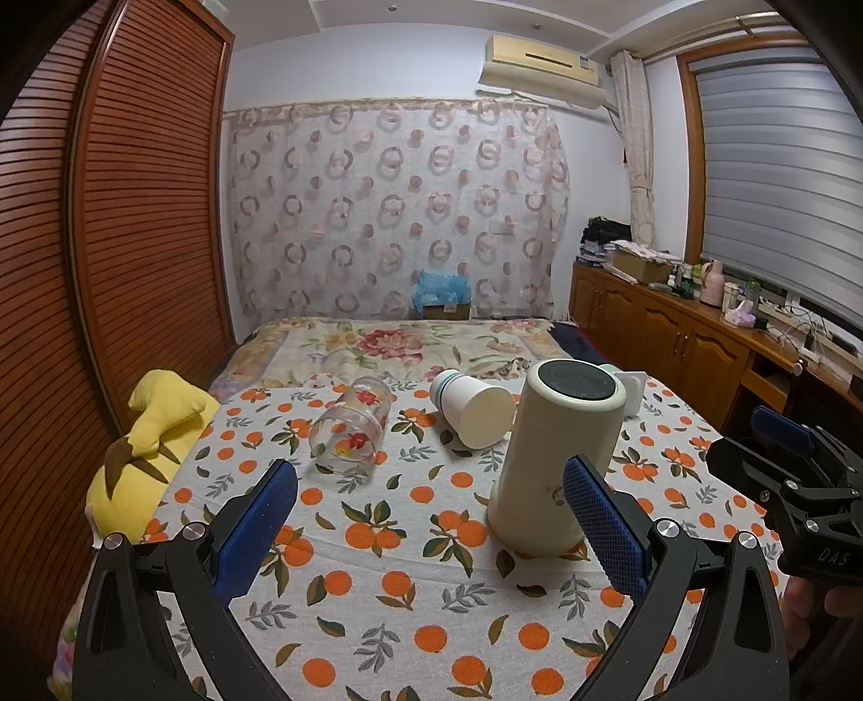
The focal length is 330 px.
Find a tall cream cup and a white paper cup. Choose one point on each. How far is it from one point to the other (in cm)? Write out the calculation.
Tall cream cup: at (556, 459), depth: about 18.6 cm
White paper cup: at (475, 410), depth: about 31.9 cm
Offset in the image plane: about 3.5 cm
Depth offset = 31.9 - 18.6 = 13.3 cm
Total distance = sqrt(offset in the image plane^2 + depth offset^2) = sqrt(3.5^2 + 13.3^2) = 13.8 cm
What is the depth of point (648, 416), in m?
0.384
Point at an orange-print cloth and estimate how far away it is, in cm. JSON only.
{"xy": [378, 593], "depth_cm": 19.0}
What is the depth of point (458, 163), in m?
1.854
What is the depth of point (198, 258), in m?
0.932
